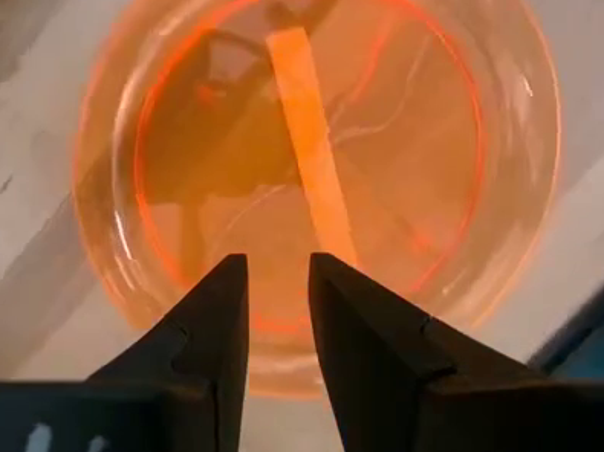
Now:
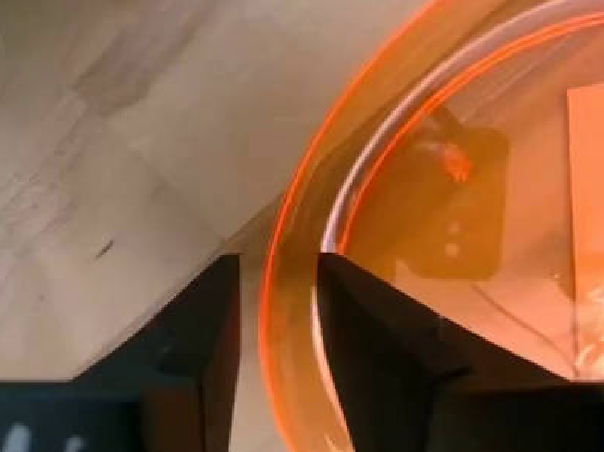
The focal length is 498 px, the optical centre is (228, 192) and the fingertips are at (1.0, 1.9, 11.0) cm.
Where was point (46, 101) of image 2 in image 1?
out of view
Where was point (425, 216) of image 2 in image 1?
[201, 150]
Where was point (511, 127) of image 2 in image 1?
[239, 70]
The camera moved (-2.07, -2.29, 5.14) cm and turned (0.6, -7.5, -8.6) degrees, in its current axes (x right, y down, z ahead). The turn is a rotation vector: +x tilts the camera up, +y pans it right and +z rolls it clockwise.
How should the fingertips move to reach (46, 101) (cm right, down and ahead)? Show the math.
Same point in image 1: out of view, so can't triangulate
Estimated depth ≈ 10.4 cm
Right of the camera = (x − centre x) × depth ÷ focal length = (46 − 228) × 10.4 ÷ 498 = -3.8 cm
Down from the camera = (y − centre y) × depth ÷ focal length = (101 − 192) × 10.4 ÷ 498 = -1.9 cm
From the fingertips = (right, down, depth) − fingertips = (-3.8, -1.9, 10.4) − (1.0, 1.9, 11.0) = (-4.8, -3.8, -0.6) cm
Between the fingers? no
